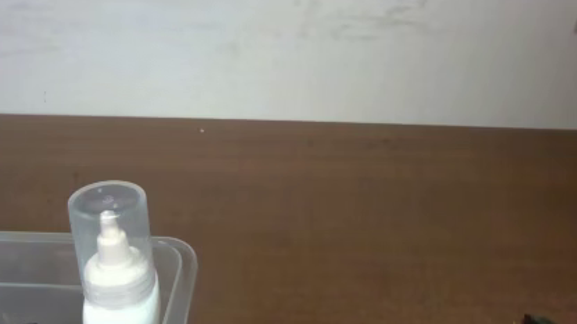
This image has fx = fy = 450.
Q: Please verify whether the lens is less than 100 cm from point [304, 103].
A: Yes
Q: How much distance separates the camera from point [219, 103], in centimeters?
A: 62.2 cm
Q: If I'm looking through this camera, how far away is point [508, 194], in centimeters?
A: 47.6 cm
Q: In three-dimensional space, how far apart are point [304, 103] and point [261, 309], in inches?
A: 14.1 in
